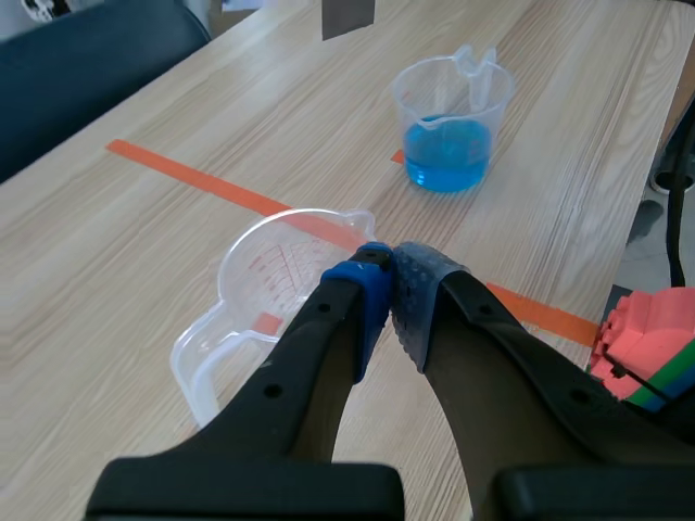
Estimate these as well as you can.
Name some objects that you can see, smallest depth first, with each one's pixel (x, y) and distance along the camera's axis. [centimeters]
clear plastic measuring cup: [266, 276], 26.9 cm
orange tape strip: [560, 322], 29.6 cm
clear plastic measuring cup: [451, 109], 39.5 cm
dark blue chair: [57, 77], 56.0 cm

